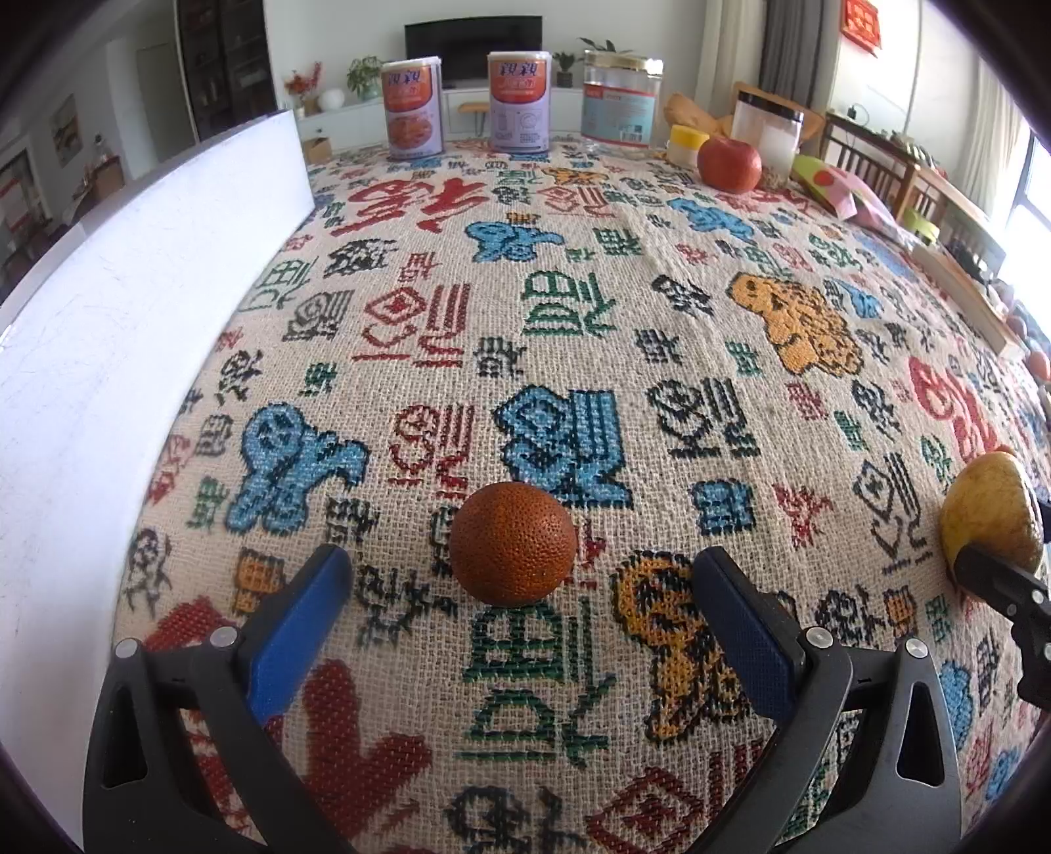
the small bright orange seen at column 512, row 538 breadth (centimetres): 3
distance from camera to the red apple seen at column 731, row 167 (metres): 0.29
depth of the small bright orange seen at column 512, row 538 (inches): 4
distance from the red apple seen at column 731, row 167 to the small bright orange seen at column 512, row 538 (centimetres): 41
